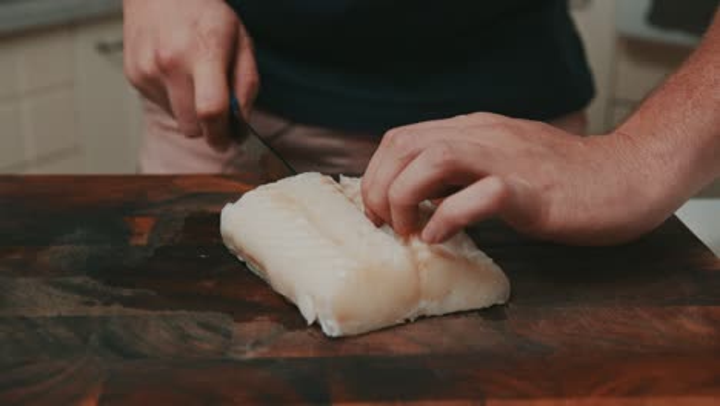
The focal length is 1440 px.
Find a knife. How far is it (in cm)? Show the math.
Location: (257, 149)
Endpoints: (231, 96), (279, 179)
Apparent size = √((279 − 231)² + (179 − 96)²) = 96 px
Real size ≈ 5.7 cm
Distance = focal length × real size / apparent size = 1440 × 5.7 / 96 = 85.5 cm
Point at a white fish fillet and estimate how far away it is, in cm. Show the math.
Location: (353, 257)
Endpoints: (223, 217), (503, 300)
Apparent size = √((503 − 223)² + (300 − 217)²) = 292 px
Real size ≈ 14.7 cm
Distance = focal length × real size / apparent size = 1440 × 14.7 / 292 = 72.5 cm
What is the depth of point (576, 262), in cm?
77.0
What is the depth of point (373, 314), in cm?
70.0
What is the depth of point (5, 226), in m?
0.80
